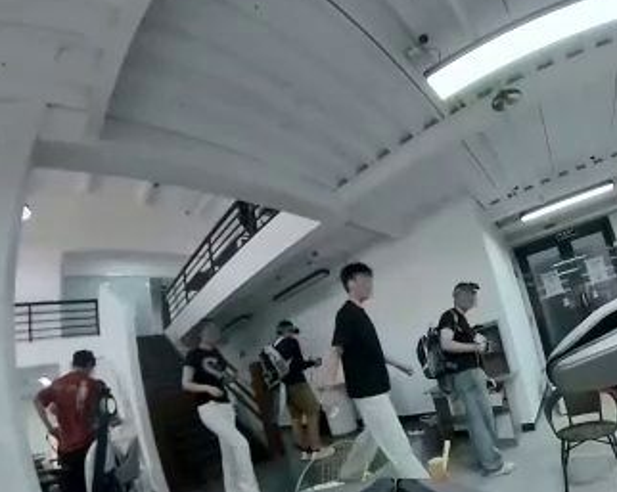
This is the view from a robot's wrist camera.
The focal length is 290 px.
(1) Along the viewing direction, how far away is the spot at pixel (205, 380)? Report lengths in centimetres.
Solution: I'd say 227.2 cm.
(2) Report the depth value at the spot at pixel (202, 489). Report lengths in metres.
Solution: Roughly 2.372 m.
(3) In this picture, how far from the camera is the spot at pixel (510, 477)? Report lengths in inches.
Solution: It's about 53.4 in away.
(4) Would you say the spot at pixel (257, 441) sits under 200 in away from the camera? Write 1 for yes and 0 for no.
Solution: 1
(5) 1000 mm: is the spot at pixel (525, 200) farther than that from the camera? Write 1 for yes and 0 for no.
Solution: 1
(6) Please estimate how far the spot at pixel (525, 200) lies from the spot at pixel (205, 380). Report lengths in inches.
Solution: I get 164.8 in.
